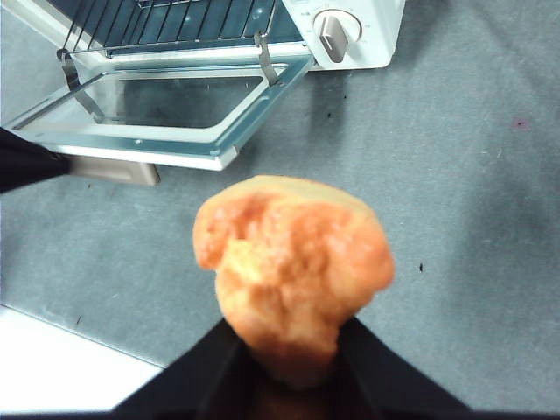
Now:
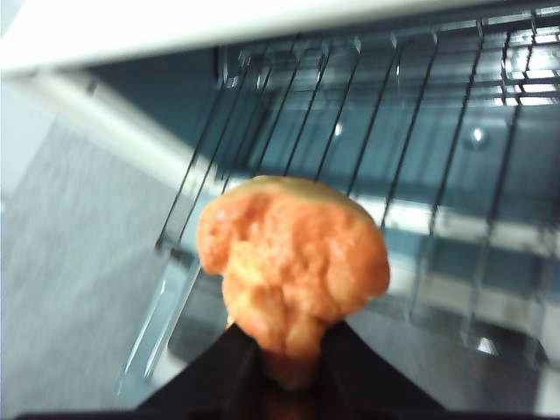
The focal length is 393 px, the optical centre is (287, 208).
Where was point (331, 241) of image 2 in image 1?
moved
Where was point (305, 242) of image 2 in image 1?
moved
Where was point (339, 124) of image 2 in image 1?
[189, 16]
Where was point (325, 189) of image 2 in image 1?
moved
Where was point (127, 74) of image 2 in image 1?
out of view
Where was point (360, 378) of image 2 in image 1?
on the gripper
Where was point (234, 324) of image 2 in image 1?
on the gripper
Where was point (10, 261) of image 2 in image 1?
out of view
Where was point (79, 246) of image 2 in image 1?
out of view
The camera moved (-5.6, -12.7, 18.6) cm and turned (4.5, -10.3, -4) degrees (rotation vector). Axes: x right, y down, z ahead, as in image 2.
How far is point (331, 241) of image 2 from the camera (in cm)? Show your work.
In image 1: it moved, so can't triangulate
Depth ≈ 8.7 cm
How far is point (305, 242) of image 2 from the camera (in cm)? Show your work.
In image 1: it moved, so can't triangulate
Depth ≈ 8.6 cm
